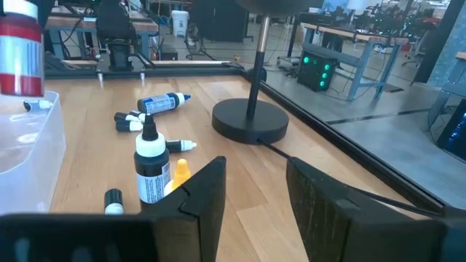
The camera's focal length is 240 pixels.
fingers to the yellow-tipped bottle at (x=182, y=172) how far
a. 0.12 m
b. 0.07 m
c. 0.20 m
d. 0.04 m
b
